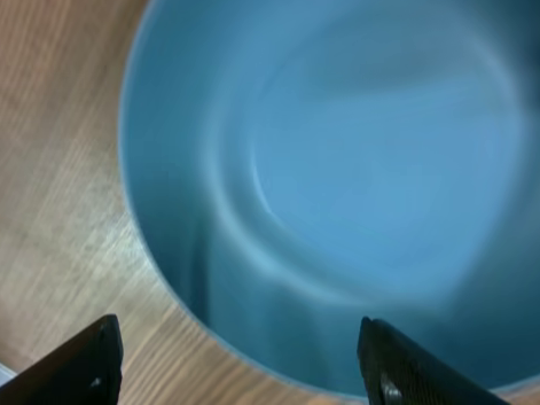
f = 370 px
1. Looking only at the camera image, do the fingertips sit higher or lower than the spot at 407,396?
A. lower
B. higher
B. higher
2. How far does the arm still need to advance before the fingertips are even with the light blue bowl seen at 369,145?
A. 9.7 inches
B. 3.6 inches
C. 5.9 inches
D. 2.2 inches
B. 3.6 inches
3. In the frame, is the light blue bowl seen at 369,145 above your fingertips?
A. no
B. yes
B. yes
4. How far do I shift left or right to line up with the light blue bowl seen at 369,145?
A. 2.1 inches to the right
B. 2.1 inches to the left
A. 2.1 inches to the right
